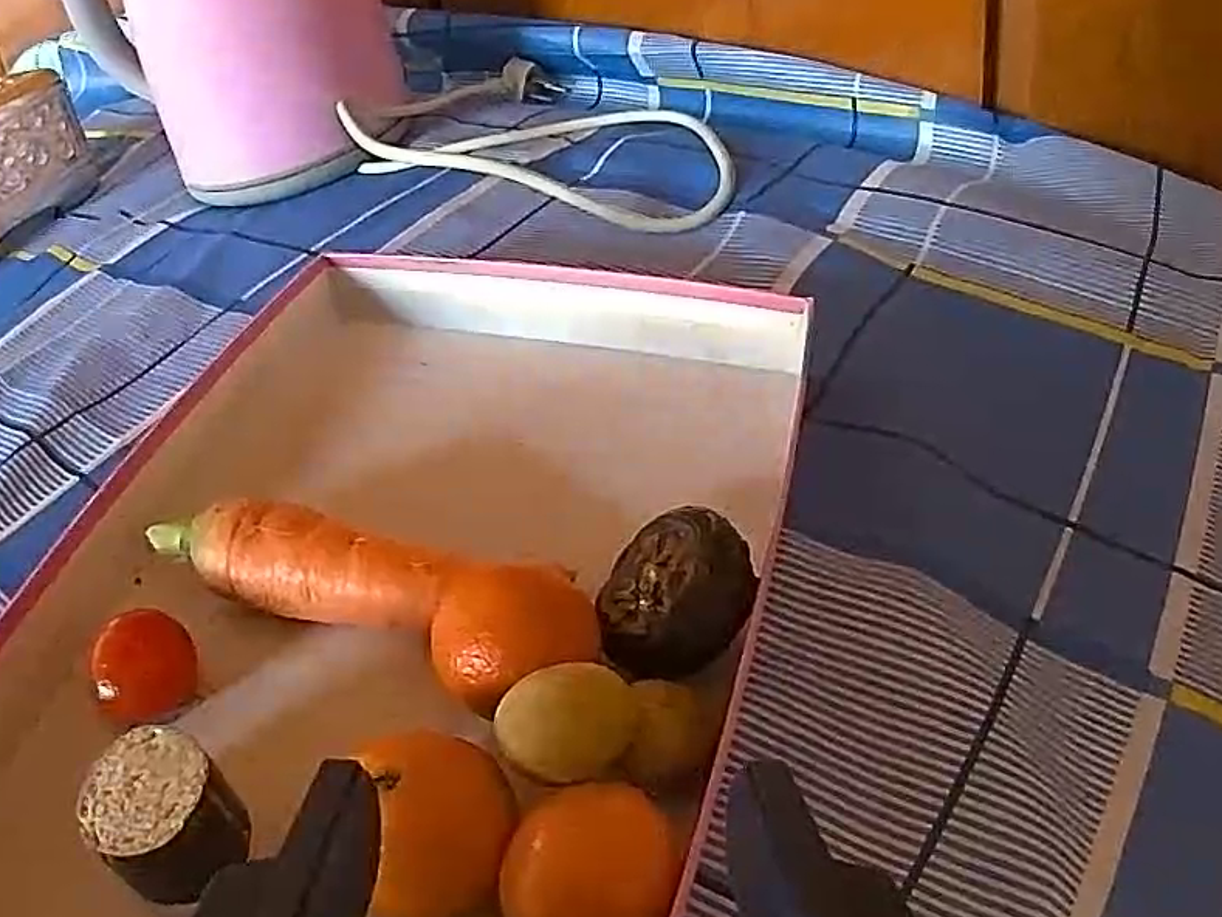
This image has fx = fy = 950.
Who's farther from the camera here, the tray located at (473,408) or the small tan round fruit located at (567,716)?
It would be the tray.

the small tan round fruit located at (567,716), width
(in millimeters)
Roughly 29 millimeters.

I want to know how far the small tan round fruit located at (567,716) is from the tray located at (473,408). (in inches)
It comes to 6.1 inches.

